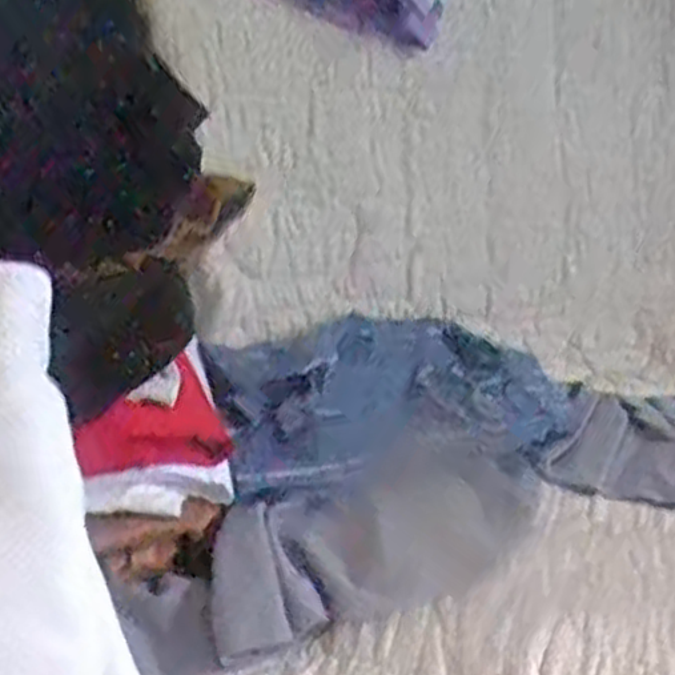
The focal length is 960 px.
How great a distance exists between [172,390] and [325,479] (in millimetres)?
111

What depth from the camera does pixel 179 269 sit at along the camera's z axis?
0.538 meters

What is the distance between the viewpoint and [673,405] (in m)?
0.702

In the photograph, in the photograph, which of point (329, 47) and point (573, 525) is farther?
point (329, 47)

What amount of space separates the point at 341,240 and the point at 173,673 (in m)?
0.340

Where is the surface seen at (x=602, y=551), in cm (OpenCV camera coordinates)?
(15.9, 12.8, 55.8)

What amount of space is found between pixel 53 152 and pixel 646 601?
0.398 m

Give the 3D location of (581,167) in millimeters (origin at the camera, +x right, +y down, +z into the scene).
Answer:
(195, -135, 771)

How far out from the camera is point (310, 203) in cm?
69.5

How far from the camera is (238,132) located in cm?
66.4

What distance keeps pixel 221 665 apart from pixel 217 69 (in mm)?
379

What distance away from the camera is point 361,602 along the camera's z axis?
512 millimetres

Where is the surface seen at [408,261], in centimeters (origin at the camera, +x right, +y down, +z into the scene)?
(5.4, -5.7, 73.4)

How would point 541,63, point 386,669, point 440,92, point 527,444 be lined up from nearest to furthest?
point 386,669 < point 527,444 < point 440,92 < point 541,63

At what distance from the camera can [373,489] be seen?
0.586 m

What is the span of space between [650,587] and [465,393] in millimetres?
195

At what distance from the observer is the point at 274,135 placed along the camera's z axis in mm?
673

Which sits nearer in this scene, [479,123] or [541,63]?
[479,123]

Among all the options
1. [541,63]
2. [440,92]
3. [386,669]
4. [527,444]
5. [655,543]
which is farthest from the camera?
[541,63]

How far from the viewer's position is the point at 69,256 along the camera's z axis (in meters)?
0.523

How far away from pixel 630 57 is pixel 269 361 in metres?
0.413

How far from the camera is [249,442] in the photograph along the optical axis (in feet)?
1.978

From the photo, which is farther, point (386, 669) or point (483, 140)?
point (483, 140)
